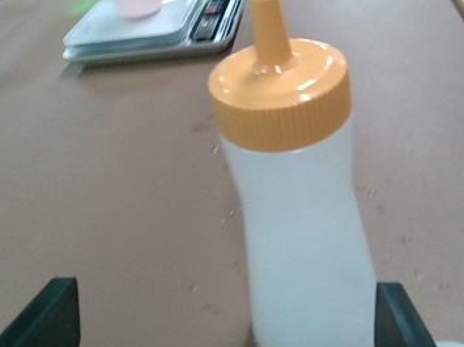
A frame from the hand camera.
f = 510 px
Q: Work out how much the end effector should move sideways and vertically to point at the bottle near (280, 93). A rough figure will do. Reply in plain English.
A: 2 centimeters to the right and 6 centimeters up in the gripper's frame.
